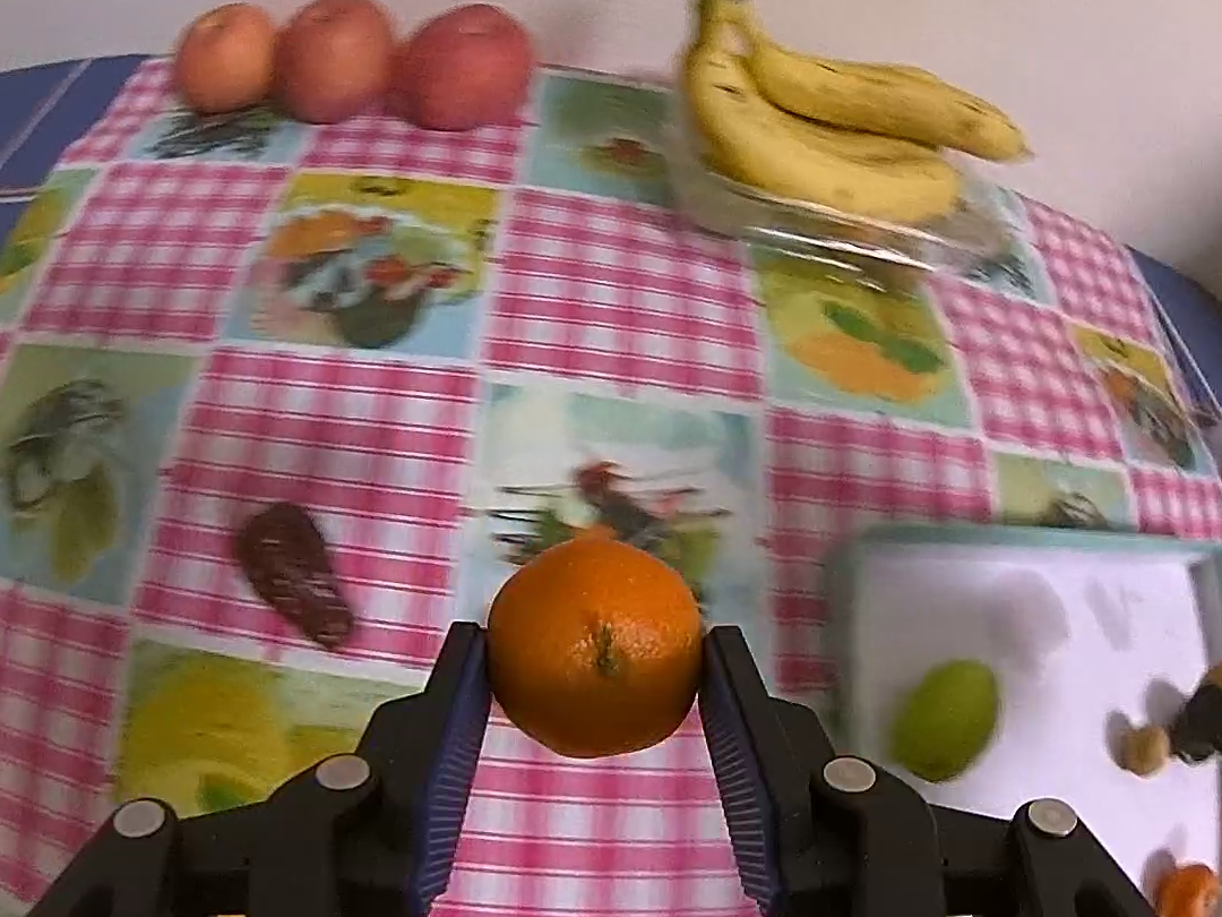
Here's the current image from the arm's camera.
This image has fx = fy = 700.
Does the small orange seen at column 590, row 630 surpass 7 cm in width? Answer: No.
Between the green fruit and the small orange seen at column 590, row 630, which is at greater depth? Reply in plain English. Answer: Seen from the camera, of the green fruit and the small orange seen at column 590, row 630 the further one is the green fruit.
